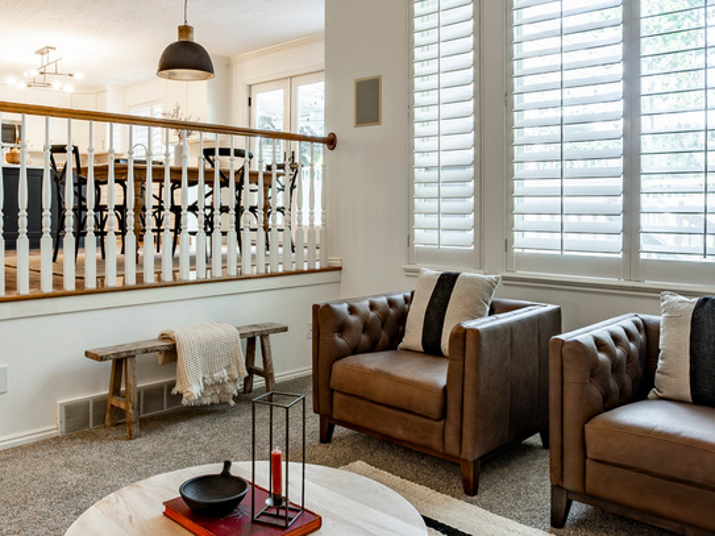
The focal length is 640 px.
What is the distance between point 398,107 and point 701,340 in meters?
2.53

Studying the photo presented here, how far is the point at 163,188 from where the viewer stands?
158 inches

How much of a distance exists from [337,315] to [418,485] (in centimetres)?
90

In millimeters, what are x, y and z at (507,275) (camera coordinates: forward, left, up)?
(3894, -901, -38)

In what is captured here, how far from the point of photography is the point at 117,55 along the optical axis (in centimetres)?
812

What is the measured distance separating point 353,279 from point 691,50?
2.63 metres

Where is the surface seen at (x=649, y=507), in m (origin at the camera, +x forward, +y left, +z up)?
(2.26, -0.99, -0.81)

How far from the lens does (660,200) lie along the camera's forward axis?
3.31m

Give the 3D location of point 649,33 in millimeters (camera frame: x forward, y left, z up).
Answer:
(3269, -1508, 1217)

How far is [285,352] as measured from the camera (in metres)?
4.53

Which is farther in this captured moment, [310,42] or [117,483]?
[310,42]

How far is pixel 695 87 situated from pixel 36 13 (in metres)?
6.07

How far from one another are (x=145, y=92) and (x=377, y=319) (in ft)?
24.9

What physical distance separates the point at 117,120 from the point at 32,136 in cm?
476

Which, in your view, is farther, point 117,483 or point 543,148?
point 543,148

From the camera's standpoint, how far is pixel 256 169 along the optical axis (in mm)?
4667

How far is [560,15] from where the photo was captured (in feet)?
11.7

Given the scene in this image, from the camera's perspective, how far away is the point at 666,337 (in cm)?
270

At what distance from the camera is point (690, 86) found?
3.16 meters

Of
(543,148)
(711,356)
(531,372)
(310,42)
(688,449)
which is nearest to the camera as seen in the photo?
(688,449)

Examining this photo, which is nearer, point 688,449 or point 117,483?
point 688,449

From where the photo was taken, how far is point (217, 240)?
160 inches

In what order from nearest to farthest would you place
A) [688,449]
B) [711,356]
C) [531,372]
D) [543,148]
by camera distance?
[688,449] → [711,356] → [531,372] → [543,148]
